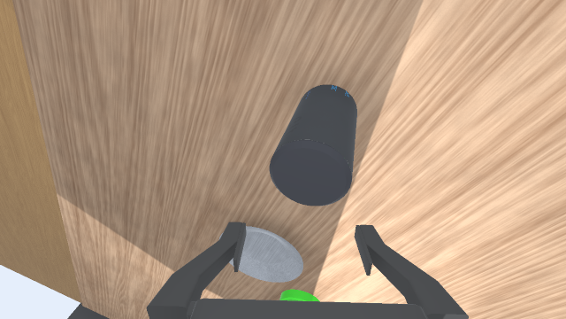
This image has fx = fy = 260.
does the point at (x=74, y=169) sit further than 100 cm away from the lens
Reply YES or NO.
NO
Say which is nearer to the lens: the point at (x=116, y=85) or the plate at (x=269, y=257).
point at (x=116, y=85)
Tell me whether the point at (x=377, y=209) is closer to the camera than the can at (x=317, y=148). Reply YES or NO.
NO
